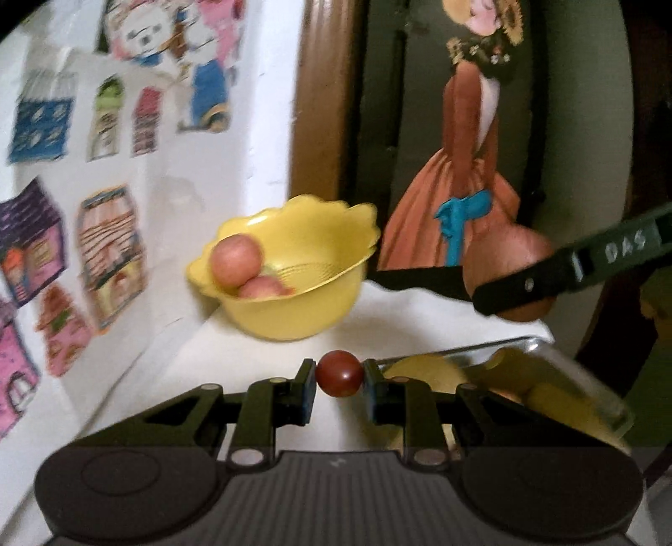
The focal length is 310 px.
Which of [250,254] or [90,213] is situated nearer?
[90,213]

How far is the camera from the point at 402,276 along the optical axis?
0.882 metres

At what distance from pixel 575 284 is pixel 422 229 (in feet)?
2.482

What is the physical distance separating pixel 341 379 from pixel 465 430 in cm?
7.2

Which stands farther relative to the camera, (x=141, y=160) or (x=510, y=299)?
(x=141, y=160)

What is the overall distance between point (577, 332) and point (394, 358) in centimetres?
106.7

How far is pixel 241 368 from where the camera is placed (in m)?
0.303

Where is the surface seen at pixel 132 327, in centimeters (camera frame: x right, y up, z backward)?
(-18.2, -3.2, -23.0)

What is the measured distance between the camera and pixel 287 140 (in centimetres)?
45.6

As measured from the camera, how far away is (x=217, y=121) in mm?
331

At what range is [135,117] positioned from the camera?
0.187m

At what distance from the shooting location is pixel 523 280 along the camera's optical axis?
140 millimetres

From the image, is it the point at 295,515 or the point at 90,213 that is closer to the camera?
the point at 295,515

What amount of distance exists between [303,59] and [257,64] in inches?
2.96

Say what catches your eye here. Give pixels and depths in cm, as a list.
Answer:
- metal tray (588, 378): 28.1 cm
- yellow scalloped bowl (290, 311): 29.3 cm
- white tabletop (403, 315): 43.6 cm
- orange dress (462, 201): 85.5 cm
- small red fruit (339, 374): 14.3 cm

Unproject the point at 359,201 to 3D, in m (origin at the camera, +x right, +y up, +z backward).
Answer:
(0.050, 0.212, -0.715)

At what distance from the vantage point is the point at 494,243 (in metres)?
0.170

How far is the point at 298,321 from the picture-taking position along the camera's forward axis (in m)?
0.314
